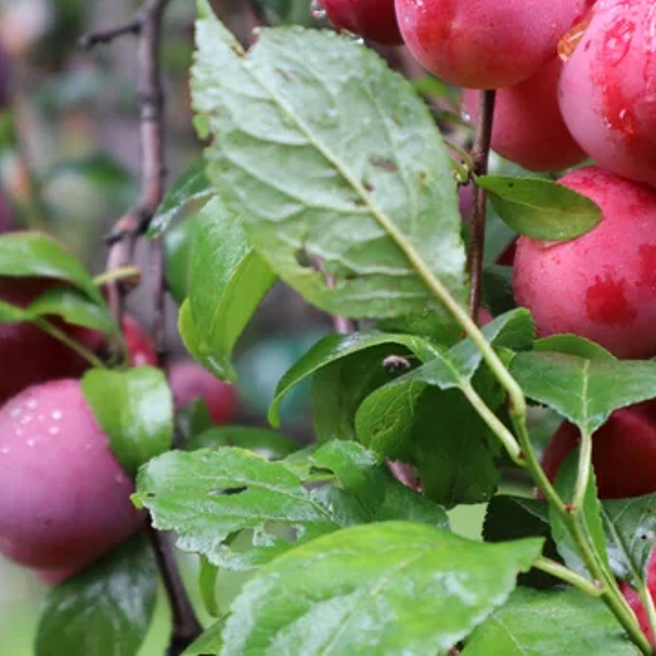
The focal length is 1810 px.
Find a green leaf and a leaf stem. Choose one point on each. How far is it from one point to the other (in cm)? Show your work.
Green leaf: pixel (329, 169), depth ≈ 32.3 cm
Leaf stem: pixel (581, 472), depth ≈ 32.4 cm
Gap in the image plane ≈ 7.1 cm
Depth gap = 32.4 - 32.3 = 0.1 cm
Total distance = √(gap in the image plane² + depth gap²) = √(7.1² + 0.1²) = 7.1 cm
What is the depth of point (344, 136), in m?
0.324
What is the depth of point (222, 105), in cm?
31.8
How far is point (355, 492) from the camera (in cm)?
34.5
